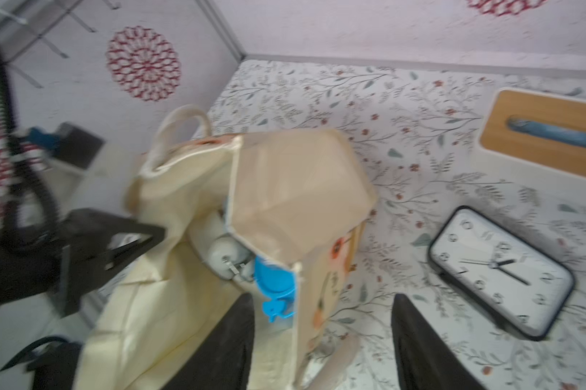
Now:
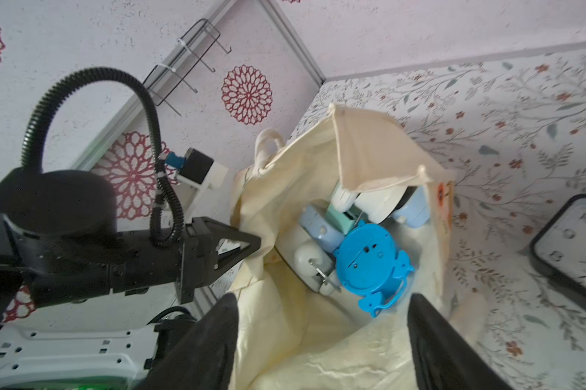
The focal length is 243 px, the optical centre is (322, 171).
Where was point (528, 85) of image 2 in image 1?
[427, 97]
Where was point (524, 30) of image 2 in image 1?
[427, 45]
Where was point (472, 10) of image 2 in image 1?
[389, 17]
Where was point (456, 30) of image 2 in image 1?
[374, 32]
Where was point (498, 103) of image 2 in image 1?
[404, 110]
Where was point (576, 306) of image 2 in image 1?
[446, 283]
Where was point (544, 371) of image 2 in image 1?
hidden
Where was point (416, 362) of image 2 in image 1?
on the gripper
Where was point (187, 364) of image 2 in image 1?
on the gripper
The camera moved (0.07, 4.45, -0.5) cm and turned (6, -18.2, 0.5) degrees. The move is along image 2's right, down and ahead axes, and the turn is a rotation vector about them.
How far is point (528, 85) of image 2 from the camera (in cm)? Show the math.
Same point in image 1: (427, 97)
Lens distortion: small, but non-square pixels can throw off triangulation
Estimated depth ≈ 41.6 cm
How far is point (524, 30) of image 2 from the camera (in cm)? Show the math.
Same point in image 1: (427, 45)
Lens distortion: small, but non-square pixels can throw off triangulation
Estimated depth ≈ 47.5 cm
